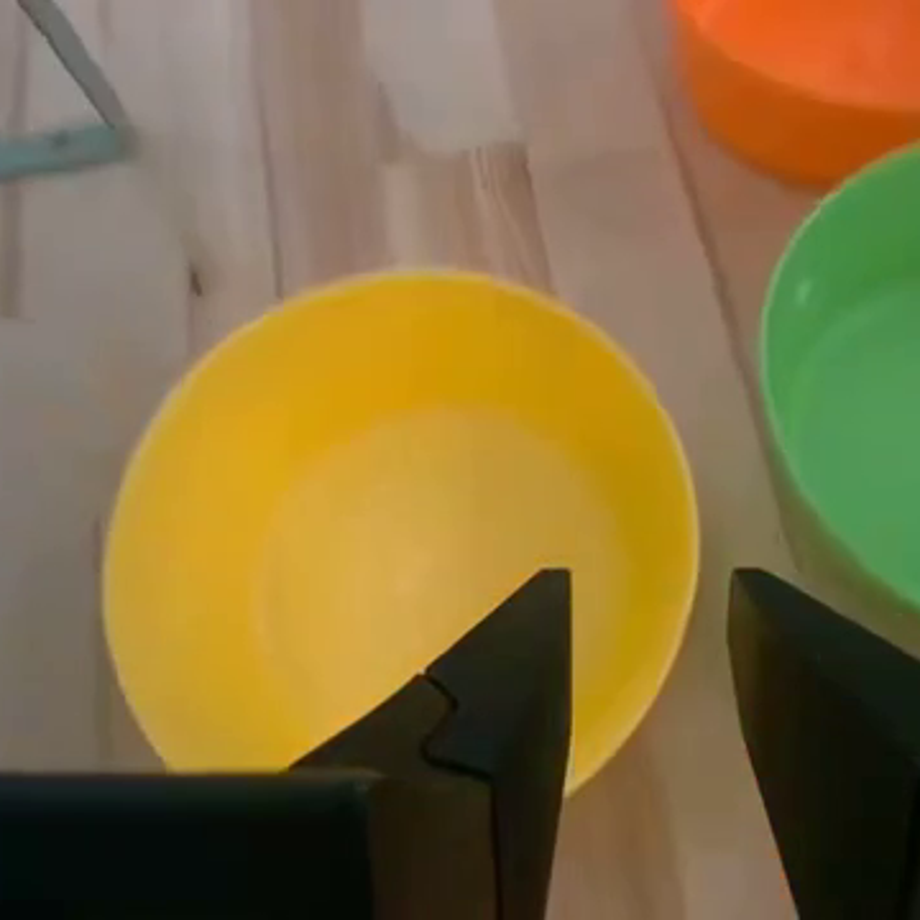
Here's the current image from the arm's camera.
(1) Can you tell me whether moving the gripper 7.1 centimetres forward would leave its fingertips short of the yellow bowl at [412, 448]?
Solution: Yes
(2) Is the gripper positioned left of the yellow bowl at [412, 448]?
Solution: No
